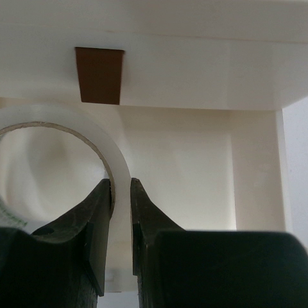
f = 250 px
Q: Should you shift left or right to be lined up with the tape roll seen at (47, 116)?
A: Left
Q: Which way is the open drawer seen at (195, 167), left or right of the gripper jaws?
A: Right
Q: What is the remaining forward travel for the fingers to reach the tape roll seen at (47, 116)?
A: 0.9 cm
Q: How far is the open drawer seen at (195, 167) in front of your fingers, counting only the direction they point?
A: 5.7 cm
